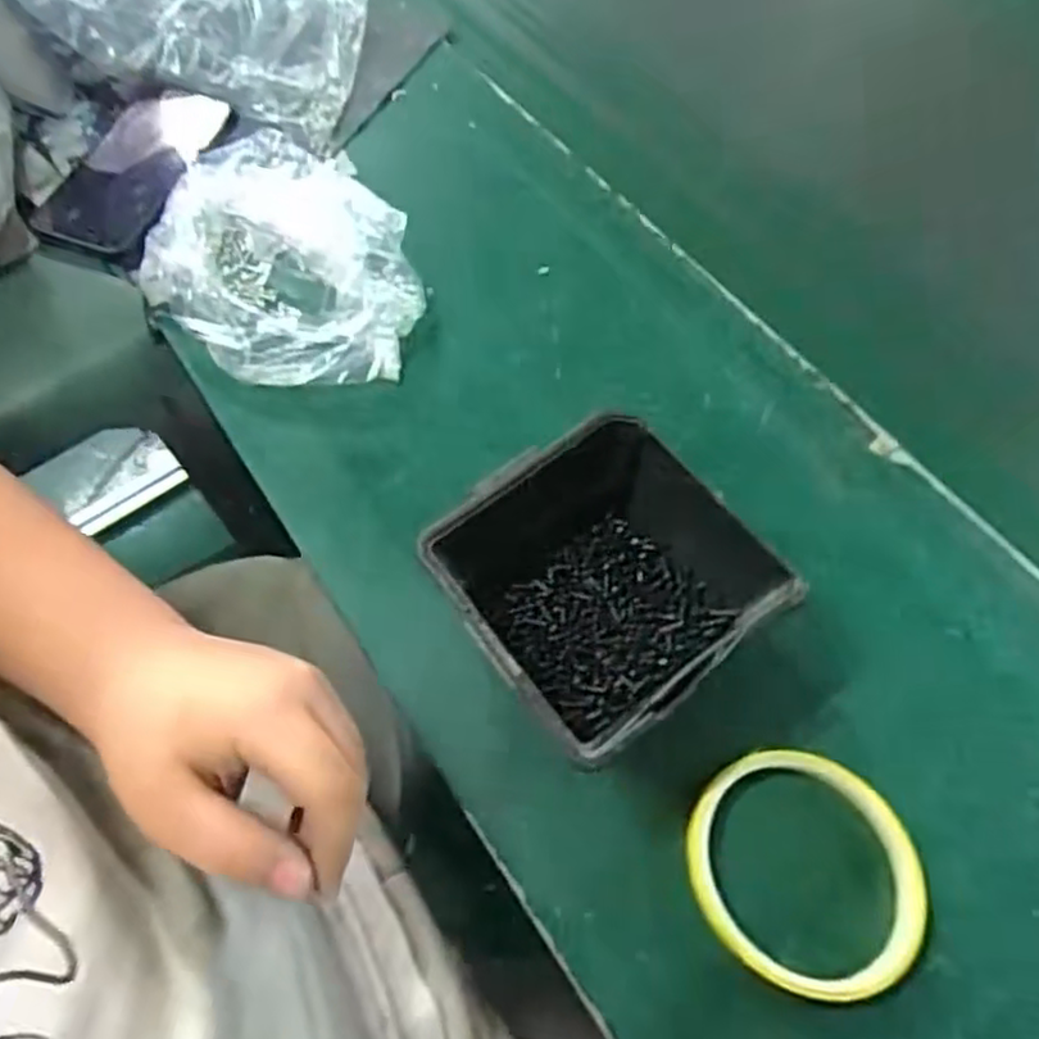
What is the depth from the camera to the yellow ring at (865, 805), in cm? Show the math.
Edges: (807, 751), (807, 1000)
Actual size across the view ~ 10.1 cm
Size in pixels = 1000 - 751 = 249 px
Focal length ~ 840 px
Distance = focal length * actual size / size in pixels = 840 * 10.1 / 249 = 34.1 cm
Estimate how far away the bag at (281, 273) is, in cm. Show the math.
Edges: (136, 279), (420, 279)
Actual size across the view ~ 17.2 cm
Size in pixels = 420 - 136 = 284 px
Distance = focal length * actual size / size in pixels = 840 * 17.2 / 284 = 50.9 cm
